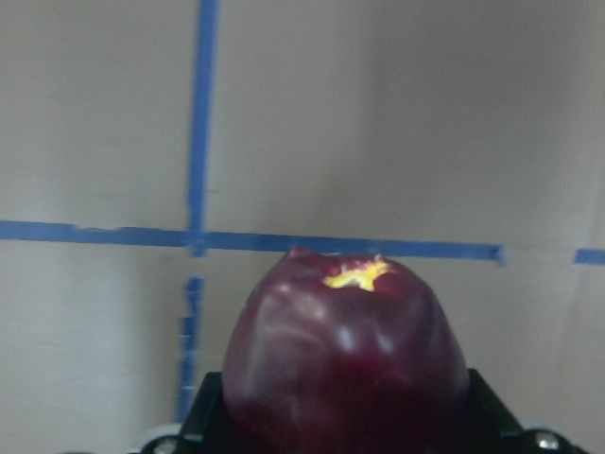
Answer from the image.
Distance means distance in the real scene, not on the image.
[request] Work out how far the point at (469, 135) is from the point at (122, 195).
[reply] around 7.8 inches
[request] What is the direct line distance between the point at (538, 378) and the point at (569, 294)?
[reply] around 2.4 inches
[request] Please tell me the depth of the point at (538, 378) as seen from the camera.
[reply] around 11.6 inches
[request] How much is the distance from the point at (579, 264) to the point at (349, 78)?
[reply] around 7.5 inches
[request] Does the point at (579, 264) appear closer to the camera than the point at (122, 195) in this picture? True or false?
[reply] false
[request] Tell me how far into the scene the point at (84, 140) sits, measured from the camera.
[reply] around 9.0 inches
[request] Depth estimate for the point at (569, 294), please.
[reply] around 11.2 inches
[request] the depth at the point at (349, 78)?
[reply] around 9.5 inches
